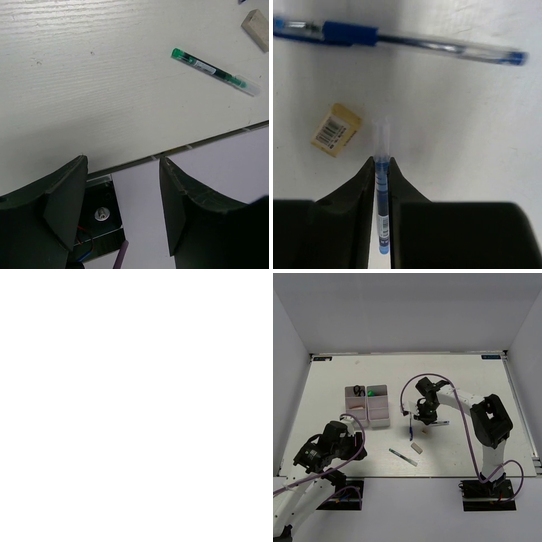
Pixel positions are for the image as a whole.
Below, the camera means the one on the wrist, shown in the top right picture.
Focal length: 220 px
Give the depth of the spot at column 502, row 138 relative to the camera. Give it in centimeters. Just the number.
16.1
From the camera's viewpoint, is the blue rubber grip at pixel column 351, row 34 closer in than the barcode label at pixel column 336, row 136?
Yes.
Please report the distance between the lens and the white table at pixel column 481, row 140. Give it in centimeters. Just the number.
16.2
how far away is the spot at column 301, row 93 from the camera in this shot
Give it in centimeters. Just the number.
14.2
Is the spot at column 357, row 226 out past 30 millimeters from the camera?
Yes.
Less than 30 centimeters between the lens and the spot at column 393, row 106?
Yes.
